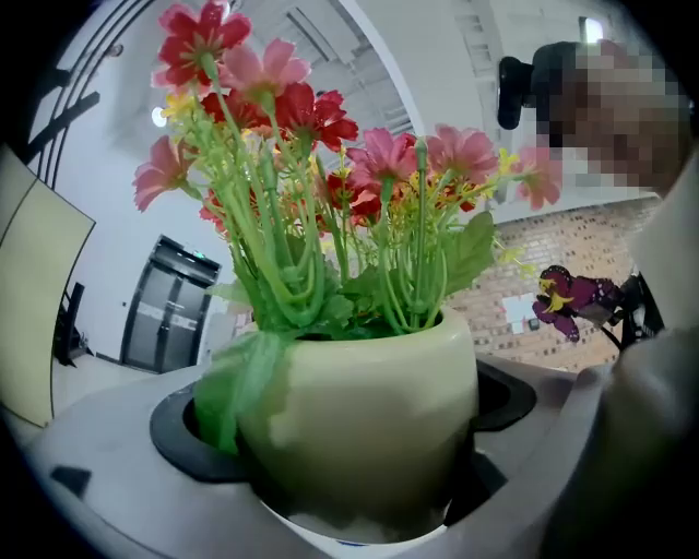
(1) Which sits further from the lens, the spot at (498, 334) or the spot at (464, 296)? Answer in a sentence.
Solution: It would be the spot at (464, 296).
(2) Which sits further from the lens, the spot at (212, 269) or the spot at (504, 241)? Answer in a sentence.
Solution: It would be the spot at (212, 269).
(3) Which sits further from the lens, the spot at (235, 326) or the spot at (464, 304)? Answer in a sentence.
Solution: It would be the spot at (235, 326).
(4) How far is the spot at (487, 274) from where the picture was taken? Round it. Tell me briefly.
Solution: 1.3 meters, roughly.
